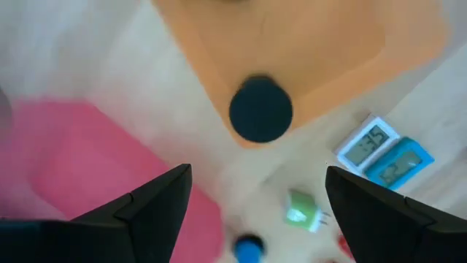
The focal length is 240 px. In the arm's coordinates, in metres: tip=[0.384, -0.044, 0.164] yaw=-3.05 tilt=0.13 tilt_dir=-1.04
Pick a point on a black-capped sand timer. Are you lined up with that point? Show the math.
Black-capped sand timer: pixel (260, 109)
Going straight down, the gripper lands at: (254, 138)
Offset right in the image ≈ 0.004 m
Offset up in the image ≈ 0.022 m
Image right, in the arm's axes = (cos(yaw), sin(yaw)) = (cos(-3.05), sin(-3.05)) = (-0.996, -0.091)
Image up, in the arm's axes = (-sin(yaw), cos(yaw)) = (0.091, -0.996)
Move = offset right × image right + offset up × image up = 0.004 × (-0.996, -0.091) + 0.022 × (0.091, -0.996) = (-0.002, -0.022) m
Target = tip + move = (0.384, -0.044) + (-0.002, -0.022) = (0.382, -0.066) m
Length of the move = √((-0.002)² + (-0.022)²) = 0.022 m
Lined up (within 0.02 m)? 0.022 ≥ 0.02, so no
